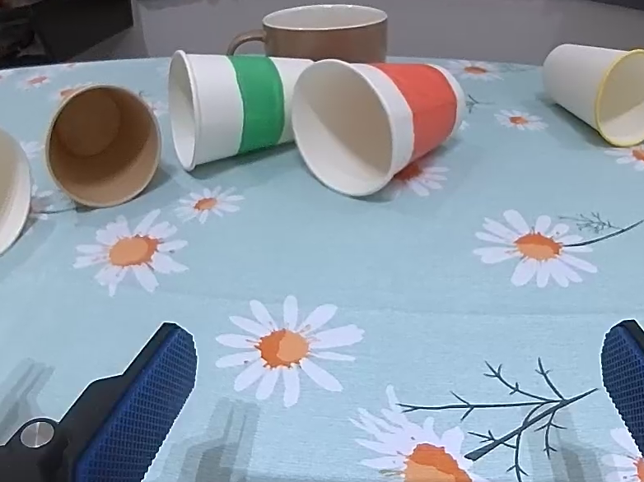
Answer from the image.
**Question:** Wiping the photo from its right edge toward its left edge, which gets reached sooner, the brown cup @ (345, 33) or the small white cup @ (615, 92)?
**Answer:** the small white cup

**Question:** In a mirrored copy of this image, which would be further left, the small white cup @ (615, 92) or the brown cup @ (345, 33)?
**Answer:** the small white cup

